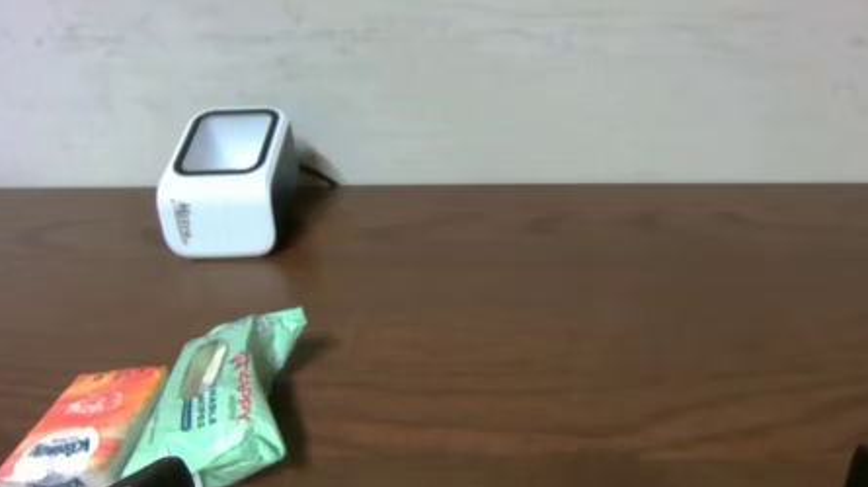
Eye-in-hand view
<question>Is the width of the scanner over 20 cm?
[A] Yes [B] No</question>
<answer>[B] No</answer>
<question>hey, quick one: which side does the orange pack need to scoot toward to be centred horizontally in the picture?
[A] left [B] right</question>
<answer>[B] right</answer>
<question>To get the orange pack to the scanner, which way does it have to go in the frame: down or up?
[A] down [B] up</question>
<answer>[B] up</answer>
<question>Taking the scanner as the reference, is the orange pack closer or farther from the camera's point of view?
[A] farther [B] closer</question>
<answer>[B] closer</answer>
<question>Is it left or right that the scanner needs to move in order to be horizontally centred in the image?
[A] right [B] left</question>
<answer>[A] right</answer>
